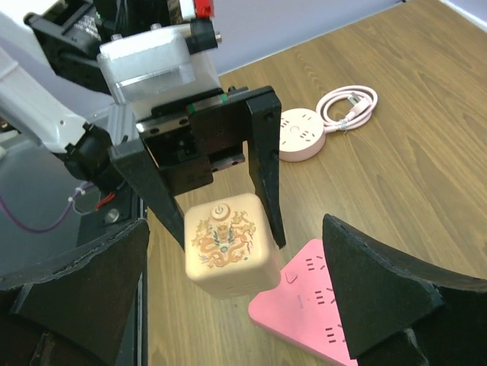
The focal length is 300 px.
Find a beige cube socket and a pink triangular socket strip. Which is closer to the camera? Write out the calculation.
Beige cube socket: pixel (233, 261), depth ≈ 19.0 cm
Pink triangular socket strip: pixel (298, 312), depth ≈ 34.9 cm
Comparison: 19.0 < 34.9
Closer: beige cube socket
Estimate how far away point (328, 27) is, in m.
0.741
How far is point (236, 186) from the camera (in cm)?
52.7
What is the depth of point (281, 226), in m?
0.242
